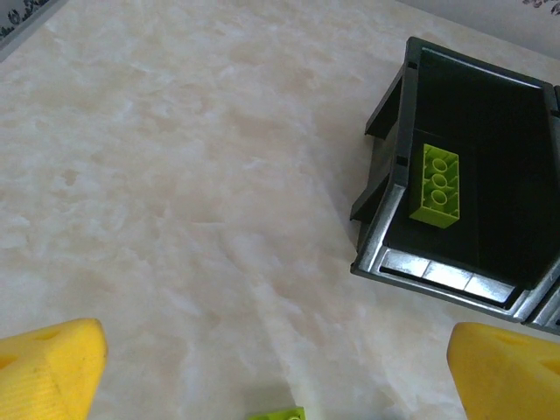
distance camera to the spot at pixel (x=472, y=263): 26.9cm.
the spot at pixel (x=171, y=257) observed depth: 23.6cm.
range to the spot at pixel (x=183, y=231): 24.6cm.
